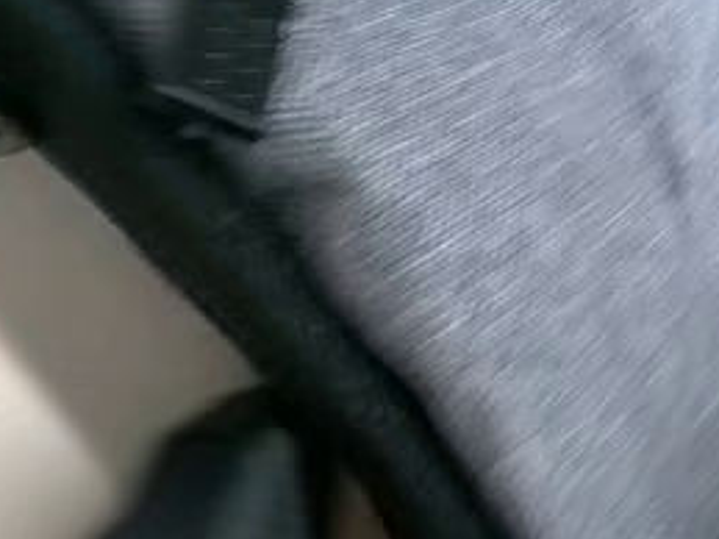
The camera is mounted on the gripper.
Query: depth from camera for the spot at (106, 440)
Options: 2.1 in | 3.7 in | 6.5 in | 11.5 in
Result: 3.7 in
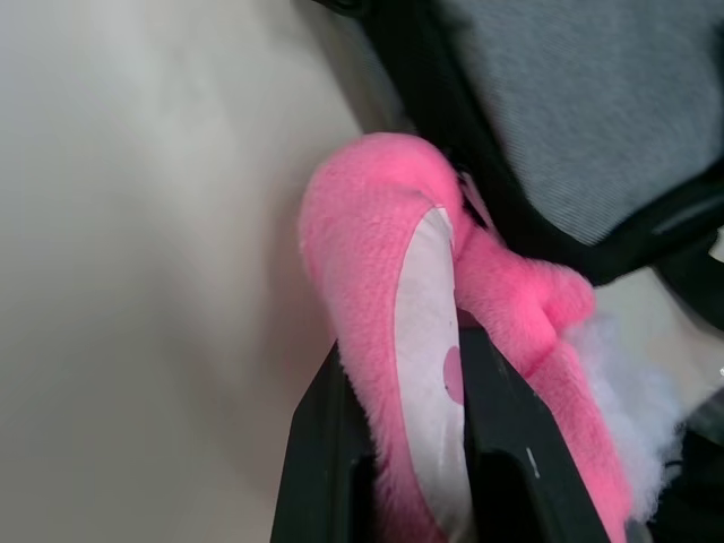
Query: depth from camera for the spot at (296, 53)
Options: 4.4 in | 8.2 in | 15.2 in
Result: 4.4 in
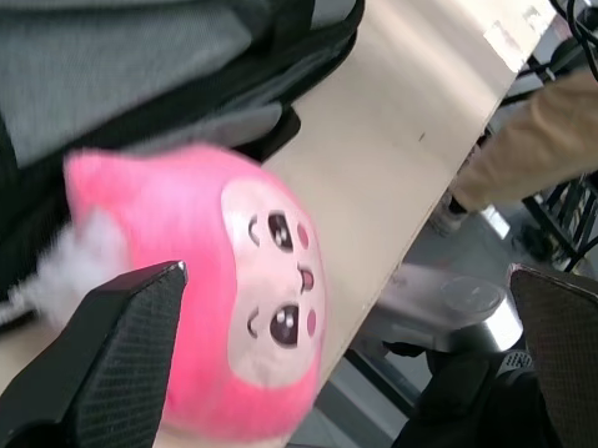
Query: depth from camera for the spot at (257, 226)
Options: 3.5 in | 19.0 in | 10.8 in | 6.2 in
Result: 6.2 in
